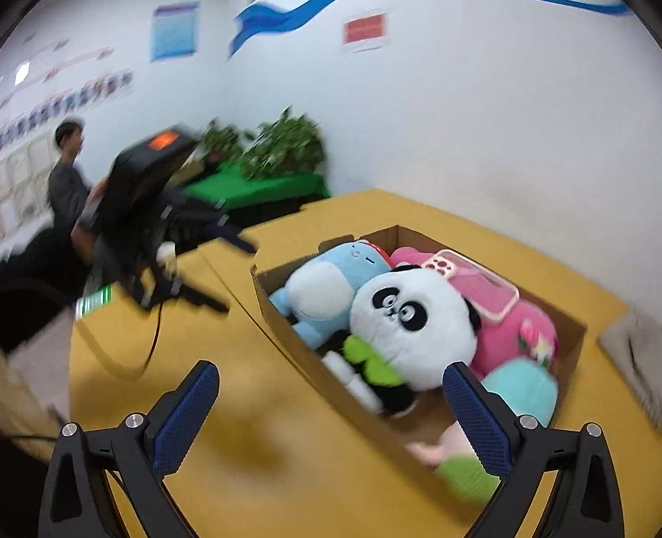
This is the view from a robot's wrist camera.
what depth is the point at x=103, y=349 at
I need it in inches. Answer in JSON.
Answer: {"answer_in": 13.7}
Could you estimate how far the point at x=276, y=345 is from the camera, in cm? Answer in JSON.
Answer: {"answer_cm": 38.5}
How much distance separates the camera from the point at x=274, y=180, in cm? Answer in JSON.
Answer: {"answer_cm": 132.7}
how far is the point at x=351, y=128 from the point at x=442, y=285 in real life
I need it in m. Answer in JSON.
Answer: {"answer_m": 1.106}
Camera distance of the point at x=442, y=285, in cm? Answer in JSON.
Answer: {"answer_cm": 28.2}
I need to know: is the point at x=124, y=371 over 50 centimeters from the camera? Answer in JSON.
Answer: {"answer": false}
